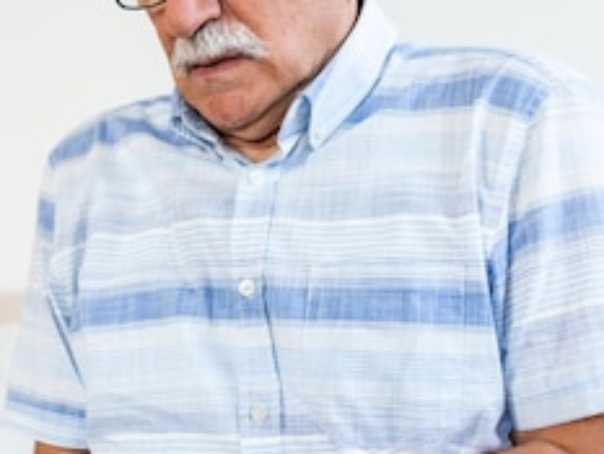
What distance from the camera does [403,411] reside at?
159cm

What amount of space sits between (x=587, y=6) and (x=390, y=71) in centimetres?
83

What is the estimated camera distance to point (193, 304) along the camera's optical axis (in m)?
1.70

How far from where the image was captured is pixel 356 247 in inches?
64.2

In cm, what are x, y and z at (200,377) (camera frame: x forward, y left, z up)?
(167, 8, -13)

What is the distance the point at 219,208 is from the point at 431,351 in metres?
0.24

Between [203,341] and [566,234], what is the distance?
0.33 metres

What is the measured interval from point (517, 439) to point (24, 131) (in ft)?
4.87

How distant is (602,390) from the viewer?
1500 mm

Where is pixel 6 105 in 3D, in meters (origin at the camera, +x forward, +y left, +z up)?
(2.93, 0.44, 0.18)

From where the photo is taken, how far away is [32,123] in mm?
2907

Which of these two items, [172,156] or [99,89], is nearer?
[172,156]

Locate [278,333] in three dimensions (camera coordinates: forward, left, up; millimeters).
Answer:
(1645, 19, -88)

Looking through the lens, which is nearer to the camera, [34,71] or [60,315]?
[60,315]

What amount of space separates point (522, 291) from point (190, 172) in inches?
13.7

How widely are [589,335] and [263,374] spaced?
282mm

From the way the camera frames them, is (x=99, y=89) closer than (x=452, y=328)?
No

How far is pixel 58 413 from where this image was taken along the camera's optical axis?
5.97 feet

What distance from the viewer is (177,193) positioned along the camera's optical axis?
1753mm

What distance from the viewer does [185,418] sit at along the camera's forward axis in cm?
168

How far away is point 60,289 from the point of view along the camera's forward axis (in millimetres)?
1835
